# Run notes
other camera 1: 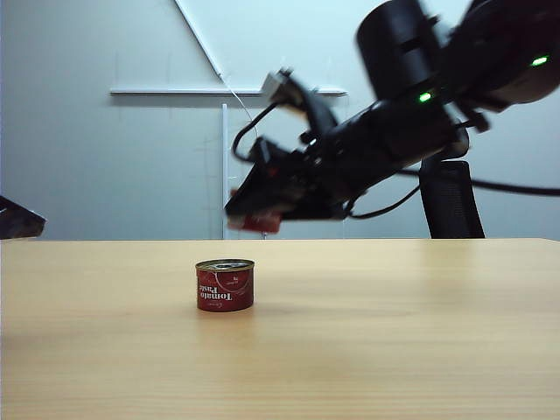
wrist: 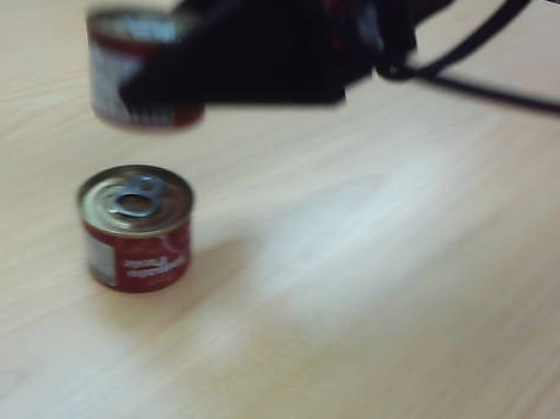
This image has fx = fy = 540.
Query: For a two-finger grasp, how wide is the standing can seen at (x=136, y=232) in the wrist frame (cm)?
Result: About 4.8 cm across.
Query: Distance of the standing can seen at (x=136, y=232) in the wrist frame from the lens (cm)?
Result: 23.5 cm from the camera.
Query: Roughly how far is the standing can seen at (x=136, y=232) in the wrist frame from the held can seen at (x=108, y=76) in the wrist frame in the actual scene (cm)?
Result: They're about 6.6 cm apart.
